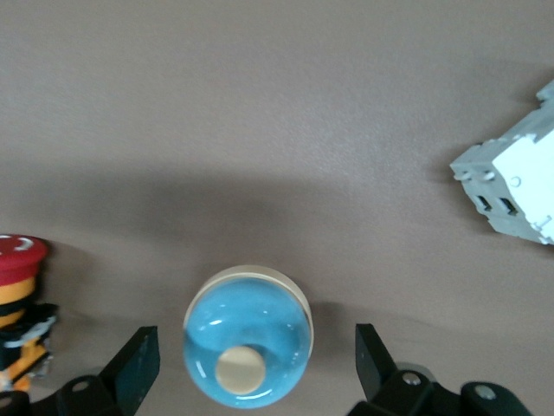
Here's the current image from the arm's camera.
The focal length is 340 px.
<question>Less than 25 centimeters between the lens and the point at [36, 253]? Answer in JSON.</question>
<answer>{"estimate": true}</answer>
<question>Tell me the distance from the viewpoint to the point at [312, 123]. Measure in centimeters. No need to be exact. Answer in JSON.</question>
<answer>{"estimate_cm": 16}</answer>
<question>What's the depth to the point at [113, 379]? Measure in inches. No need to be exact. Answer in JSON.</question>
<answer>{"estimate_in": 4}</answer>
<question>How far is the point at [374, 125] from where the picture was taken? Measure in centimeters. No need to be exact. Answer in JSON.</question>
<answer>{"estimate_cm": 16}</answer>
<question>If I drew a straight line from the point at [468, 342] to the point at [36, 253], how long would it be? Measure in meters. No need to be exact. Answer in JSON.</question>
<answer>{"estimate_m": 0.22}</answer>
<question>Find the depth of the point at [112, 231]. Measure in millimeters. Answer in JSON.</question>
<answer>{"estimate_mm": 169}</answer>
